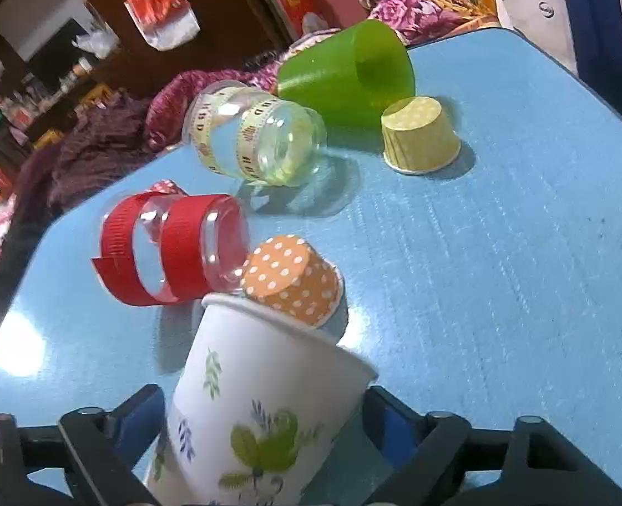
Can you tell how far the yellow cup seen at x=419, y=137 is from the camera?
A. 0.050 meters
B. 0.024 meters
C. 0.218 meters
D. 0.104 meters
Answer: C
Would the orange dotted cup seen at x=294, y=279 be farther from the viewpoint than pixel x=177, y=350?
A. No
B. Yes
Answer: A
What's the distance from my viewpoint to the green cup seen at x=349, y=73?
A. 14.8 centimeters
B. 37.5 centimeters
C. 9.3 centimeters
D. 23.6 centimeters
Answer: D
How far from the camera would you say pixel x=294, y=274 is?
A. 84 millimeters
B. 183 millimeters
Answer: B
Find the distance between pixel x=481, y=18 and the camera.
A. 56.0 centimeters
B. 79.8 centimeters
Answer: B
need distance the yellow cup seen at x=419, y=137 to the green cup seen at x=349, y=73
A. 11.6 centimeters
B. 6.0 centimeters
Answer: B
